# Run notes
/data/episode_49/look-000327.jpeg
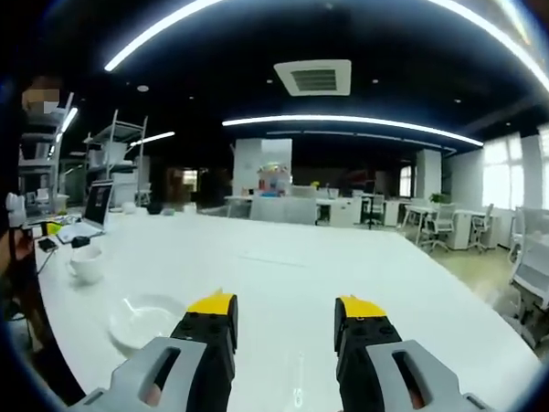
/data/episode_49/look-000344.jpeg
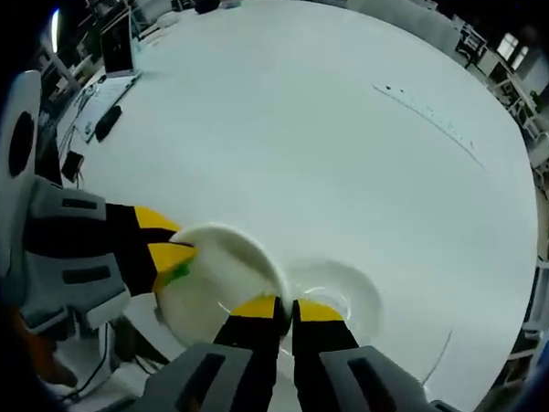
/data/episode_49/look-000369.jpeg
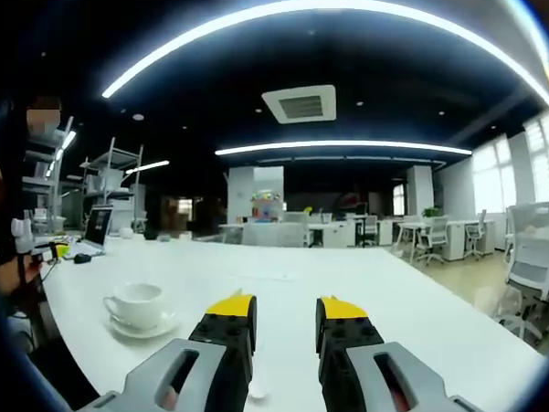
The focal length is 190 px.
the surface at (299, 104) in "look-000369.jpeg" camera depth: 95.4 in.
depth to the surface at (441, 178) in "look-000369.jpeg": 178.6 in.
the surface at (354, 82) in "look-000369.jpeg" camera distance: 77.3 in.
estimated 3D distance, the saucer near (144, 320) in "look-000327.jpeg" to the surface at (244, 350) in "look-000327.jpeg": 7.0 in.
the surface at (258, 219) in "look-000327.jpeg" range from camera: 53.4 in.
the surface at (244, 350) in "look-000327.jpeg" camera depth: 8.5 in.
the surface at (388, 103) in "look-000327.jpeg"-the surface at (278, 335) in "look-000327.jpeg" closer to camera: The surface at (278, 335) in "look-000327.jpeg".
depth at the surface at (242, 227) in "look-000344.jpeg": 9.0 in.
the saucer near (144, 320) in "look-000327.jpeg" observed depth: 9.0 in.
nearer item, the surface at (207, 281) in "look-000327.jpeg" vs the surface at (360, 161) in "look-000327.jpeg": The surface at (207, 281) in "look-000327.jpeg".
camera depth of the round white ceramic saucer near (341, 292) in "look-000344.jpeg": 7.7 in.
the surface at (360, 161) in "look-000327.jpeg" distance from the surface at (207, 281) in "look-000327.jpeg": 219.2 in.
